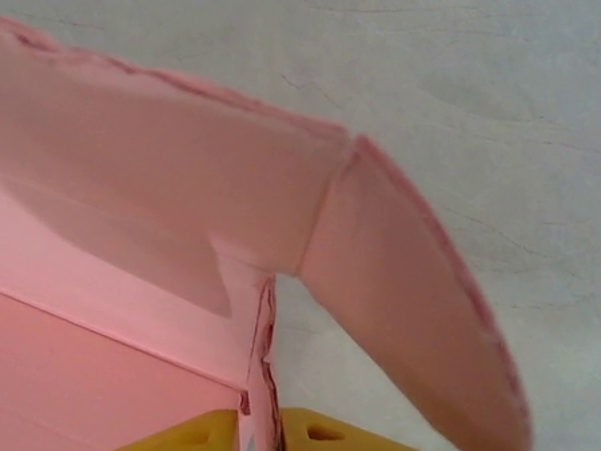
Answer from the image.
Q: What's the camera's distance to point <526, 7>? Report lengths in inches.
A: 9.7 inches
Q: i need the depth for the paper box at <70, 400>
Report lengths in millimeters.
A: 197 millimeters
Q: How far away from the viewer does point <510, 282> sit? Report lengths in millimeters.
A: 219 millimeters
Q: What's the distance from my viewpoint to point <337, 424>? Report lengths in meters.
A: 0.083 meters
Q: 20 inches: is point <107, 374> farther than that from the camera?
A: No
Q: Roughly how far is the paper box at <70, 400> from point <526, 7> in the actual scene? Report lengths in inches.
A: 10.2 inches
